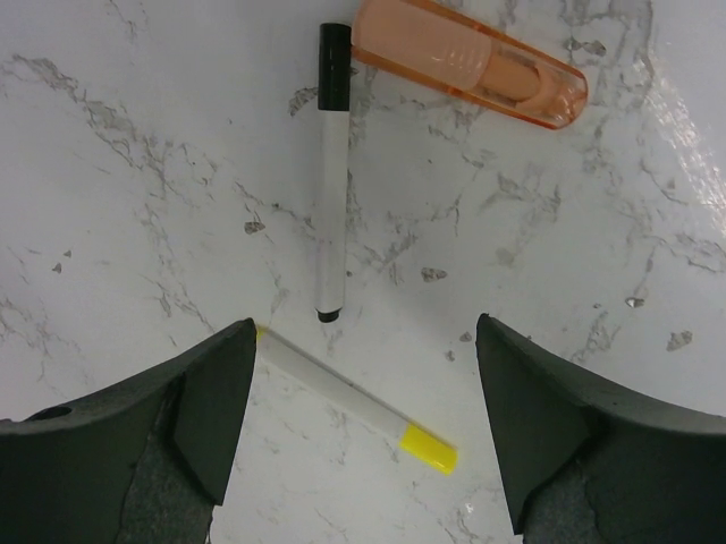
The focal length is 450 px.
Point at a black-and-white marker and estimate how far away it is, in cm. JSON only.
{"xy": [334, 68], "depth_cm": 16.6}
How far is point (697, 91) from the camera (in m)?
0.15
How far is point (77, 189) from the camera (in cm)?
22.3
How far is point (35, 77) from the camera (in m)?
0.21
